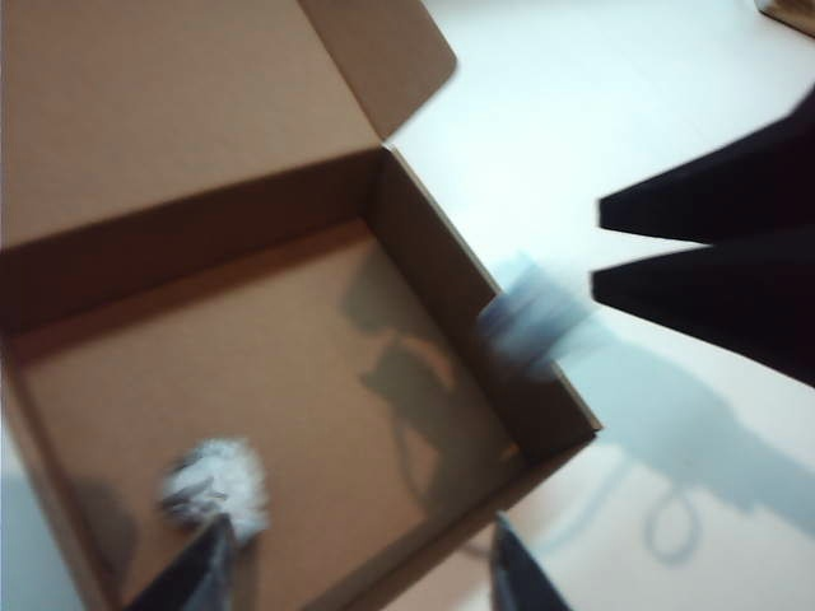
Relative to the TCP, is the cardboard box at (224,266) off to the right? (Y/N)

N.

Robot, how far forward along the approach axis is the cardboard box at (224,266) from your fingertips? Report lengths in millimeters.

Approximately 222 mm.

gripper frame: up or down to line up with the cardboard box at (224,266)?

Down.

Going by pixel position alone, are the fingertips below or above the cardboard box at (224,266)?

Below.

